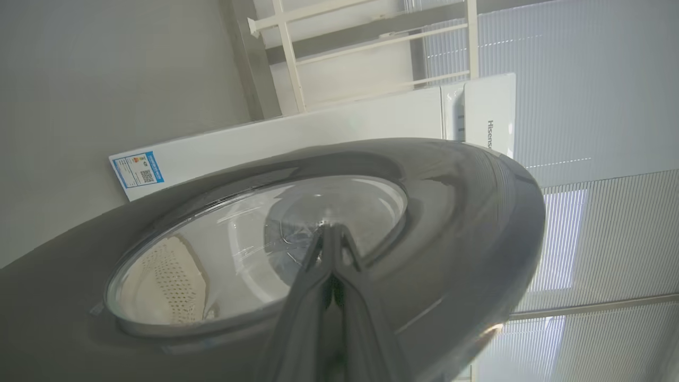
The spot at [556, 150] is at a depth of 115.4 cm.
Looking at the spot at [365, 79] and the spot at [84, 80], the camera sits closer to the spot at [84, 80].
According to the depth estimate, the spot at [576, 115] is 109.1 cm from the camera.
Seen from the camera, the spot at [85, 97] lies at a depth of 47.7 cm.
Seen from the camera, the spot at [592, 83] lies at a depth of 103.8 cm.
